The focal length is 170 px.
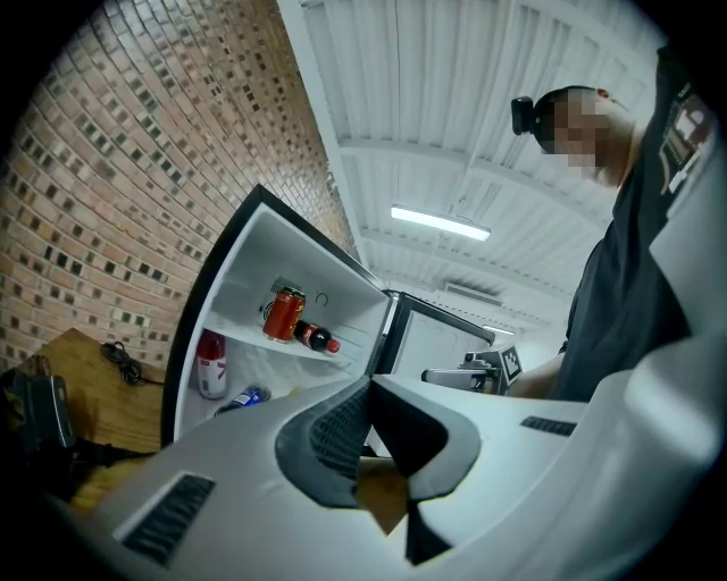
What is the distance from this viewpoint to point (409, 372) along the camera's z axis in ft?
1.464

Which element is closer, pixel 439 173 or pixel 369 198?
pixel 439 173

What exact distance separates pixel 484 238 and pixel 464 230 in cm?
26.7

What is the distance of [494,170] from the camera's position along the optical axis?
4.003 ft

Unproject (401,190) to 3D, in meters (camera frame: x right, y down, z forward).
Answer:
(0.476, -1.322, 2.068)

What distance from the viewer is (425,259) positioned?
3168 mm

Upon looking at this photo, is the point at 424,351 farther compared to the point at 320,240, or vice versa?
the point at 424,351

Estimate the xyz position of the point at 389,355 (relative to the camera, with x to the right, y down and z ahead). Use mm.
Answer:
(61, 174, 427)

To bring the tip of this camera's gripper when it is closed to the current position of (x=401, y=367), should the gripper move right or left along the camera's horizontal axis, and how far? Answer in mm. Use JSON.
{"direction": "right", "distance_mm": 91}

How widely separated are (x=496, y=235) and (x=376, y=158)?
1985 millimetres

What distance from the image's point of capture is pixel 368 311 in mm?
496

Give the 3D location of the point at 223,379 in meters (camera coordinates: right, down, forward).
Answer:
(-0.330, 0.210, 0.301)

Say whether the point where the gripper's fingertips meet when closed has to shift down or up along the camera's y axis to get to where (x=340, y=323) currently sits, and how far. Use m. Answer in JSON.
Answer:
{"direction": "down", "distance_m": 0.059}

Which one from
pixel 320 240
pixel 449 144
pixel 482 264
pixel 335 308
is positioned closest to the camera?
pixel 320 240

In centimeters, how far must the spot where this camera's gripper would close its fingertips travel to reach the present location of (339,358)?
35.6

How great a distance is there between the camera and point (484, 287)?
322.1 cm

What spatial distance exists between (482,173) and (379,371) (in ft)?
6.302

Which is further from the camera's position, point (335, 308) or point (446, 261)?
point (446, 261)

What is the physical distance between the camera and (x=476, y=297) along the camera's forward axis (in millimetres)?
3402

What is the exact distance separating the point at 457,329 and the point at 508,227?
234.6 cm

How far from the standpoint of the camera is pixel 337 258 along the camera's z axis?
348mm

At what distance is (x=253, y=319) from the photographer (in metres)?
0.404

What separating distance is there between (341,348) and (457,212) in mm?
2387

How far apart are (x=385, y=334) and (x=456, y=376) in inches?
9.14

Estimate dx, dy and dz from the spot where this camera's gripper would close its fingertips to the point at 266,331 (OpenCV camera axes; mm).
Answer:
(-216, 37, 214)

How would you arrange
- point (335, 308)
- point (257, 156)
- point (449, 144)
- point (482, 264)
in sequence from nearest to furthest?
point (335, 308), point (257, 156), point (449, 144), point (482, 264)

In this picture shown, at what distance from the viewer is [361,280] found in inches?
16.26
